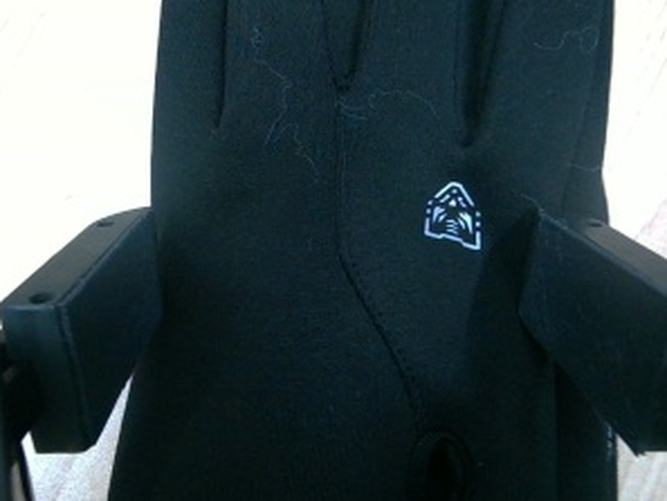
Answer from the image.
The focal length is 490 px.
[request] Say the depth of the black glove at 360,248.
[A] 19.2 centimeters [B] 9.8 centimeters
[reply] [B]
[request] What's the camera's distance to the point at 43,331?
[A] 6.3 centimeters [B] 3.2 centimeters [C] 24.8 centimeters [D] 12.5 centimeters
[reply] [A]
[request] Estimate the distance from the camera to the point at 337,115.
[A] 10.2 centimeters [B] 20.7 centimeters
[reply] [A]
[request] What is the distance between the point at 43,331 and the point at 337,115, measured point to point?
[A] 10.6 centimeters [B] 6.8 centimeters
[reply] [B]
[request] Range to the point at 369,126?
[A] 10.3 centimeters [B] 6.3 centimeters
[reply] [A]
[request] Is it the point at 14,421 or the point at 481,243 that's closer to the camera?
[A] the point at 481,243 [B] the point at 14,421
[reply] [B]
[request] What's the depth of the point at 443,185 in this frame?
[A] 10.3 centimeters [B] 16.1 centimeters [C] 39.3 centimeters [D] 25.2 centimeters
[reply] [A]
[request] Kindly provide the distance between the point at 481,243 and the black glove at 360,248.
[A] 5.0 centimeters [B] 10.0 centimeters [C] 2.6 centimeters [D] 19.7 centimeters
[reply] [C]
